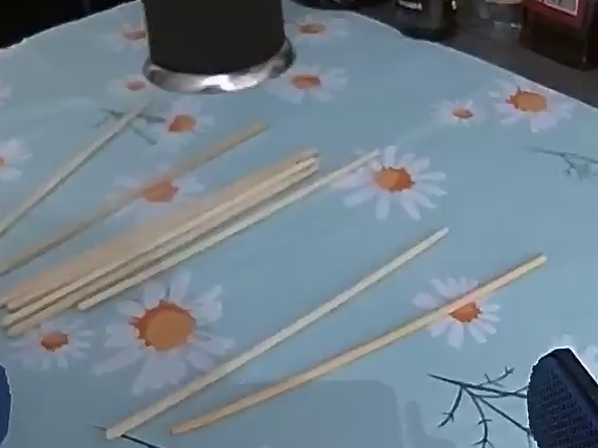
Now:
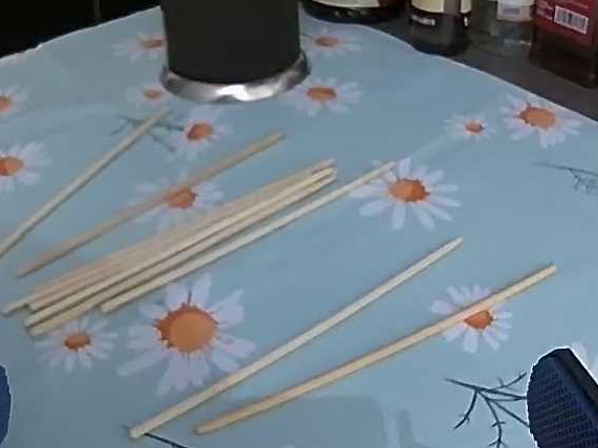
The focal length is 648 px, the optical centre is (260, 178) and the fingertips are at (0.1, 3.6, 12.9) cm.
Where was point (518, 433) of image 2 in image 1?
[506, 432]
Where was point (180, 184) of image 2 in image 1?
[160, 178]
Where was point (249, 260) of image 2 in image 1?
[229, 254]
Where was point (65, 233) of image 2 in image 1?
[44, 230]
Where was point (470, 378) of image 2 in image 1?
[455, 374]
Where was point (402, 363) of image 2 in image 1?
[384, 360]
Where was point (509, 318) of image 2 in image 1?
[496, 311]
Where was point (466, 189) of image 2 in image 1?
[453, 177]
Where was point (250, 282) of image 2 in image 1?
[230, 277]
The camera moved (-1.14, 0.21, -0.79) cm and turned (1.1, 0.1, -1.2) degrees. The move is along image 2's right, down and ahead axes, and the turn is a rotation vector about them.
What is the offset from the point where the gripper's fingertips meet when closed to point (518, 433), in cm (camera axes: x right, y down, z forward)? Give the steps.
Match in image 1: (506, 432)
Lens distortion: too large to triangulate
Depth by eye ≈ 23.0 cm
Right of the camera ≈ 10.4 cm
Down from the camera ≈ 10.3 cm
From the fingertips = (right, down, depth) - fingertips = (10.4, 10.3, 23.0) - (0.1, 3.6, 12.9) = (10.3, 6.7, 10.1) cm
Would the fingertips close on that exact spot? no
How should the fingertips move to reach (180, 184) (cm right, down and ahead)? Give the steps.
Match in image 1: (160, 178)
Lens distortion: small
Corrected for the turn = (160, 178) rotated by (-1.1, -0.1, 1.2) degrees = (159, 188)
Shift in x = 159 - 180 = -21 px
Pixels from centre = 159 - 260 = -101 px
Depth = (focal length · move right - pixels from centre · move ahead) / shift = (648 · (-1.14) - (-101) · (-0.79)) / (-21) = (-738.72 - 79.79) / (-21) = -818.51 / (-21) = 39.0 cm
Right of the camera = (x - centre x) · depth / focal length = (180 - 260) · 39.0 / 648 = -4.8 cm
Down from the camera = (y - centre y) · depth / focal length = (184 - 178) · 39.0 / 648 = 0.4 cm
From the fingertips = (right, down, depth) - fingertips = (-4.8, 0.4, 39.0) - (0.1, 3.6, 12.9) = (-4.9, -3.2, 26.1) cm
Would the fingertips close on that exact spot? no
